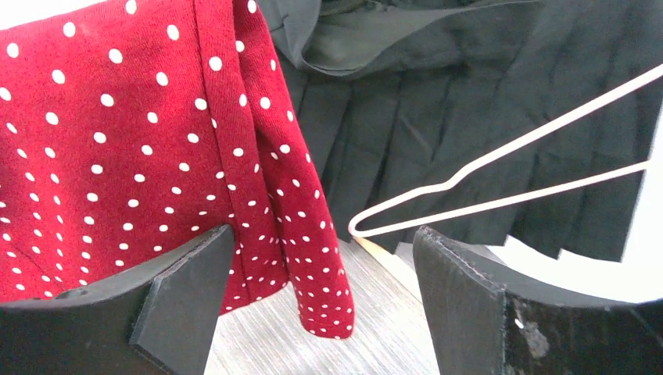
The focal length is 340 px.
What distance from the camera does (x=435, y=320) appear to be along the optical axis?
11.9cm

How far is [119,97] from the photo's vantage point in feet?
0.331

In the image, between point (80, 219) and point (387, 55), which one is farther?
point (387, 55)

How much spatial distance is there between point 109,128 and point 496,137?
329 mm

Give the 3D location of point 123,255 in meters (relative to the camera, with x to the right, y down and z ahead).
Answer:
(-0.086, 0.027, 0.142)

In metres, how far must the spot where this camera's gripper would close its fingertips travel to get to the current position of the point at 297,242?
0.013

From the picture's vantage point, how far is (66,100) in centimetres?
10.0

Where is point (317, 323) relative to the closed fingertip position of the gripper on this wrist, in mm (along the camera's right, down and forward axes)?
(-3, 63, 59)

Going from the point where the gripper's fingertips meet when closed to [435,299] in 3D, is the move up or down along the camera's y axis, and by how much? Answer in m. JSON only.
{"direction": "down", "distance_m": 0.019}

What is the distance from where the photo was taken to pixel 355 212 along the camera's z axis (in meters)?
0.414

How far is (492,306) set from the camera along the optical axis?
78 millimetres

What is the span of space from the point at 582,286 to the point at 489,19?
0.512m

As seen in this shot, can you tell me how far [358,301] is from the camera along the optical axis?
0.552m

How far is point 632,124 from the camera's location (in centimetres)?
34.5

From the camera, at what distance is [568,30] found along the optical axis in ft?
0.810

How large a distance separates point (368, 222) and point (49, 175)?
0.347m

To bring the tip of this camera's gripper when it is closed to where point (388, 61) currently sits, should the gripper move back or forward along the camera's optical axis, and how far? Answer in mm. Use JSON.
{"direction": "forward", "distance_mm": 97}

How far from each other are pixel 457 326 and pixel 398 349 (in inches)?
18.24

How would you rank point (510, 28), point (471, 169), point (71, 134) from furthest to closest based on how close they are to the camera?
point (471, 169) > point (510, 28) > point (71, 134)

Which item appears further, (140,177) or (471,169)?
(471,169)

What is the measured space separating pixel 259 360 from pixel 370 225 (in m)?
0.263

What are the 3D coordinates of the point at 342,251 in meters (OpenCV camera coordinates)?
(0.028, 0.108, 0.607)

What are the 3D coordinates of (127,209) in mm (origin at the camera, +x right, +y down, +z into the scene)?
(-76, 7, 128)

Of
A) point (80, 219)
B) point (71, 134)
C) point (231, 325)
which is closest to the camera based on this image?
point (71, 134)

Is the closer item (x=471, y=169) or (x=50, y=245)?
(x=50, y=245)

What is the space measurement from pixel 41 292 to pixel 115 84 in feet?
0.426

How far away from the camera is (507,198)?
1.342 ft
